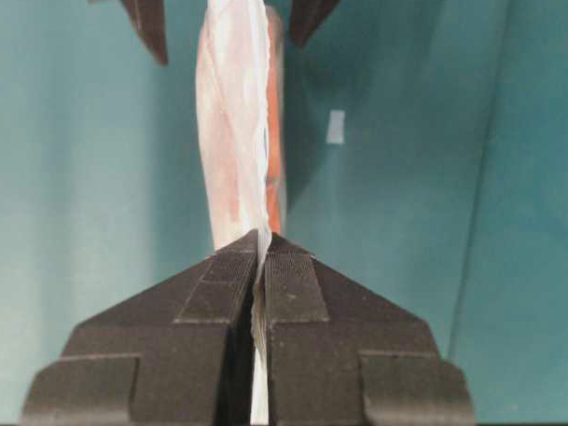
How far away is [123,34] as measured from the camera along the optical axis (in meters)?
0.310

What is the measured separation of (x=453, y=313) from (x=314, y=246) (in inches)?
4.18

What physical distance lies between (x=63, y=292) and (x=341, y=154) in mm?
184

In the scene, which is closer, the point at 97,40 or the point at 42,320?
the point at 97,40

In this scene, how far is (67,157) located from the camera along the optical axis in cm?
33.0

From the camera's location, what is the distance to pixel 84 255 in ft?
1.157

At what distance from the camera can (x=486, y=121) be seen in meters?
0.349

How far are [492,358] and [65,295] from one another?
0.282m

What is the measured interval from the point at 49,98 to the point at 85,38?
3.7 cm

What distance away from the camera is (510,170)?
36.2cm

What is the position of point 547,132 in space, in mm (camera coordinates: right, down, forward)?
(153, -47, 355)

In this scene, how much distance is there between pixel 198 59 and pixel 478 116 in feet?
0.530

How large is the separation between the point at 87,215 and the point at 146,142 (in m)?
0.056

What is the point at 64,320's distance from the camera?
1.203 feet

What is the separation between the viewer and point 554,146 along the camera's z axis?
0.359 meters

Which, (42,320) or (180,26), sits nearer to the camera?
(180,26)

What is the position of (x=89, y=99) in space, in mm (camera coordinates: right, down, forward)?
(-103, -60, 320)

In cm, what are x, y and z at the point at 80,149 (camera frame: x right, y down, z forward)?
(-11.1, -3.5, 33.0)

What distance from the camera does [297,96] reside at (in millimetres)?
332

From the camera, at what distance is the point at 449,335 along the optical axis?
40.0cm
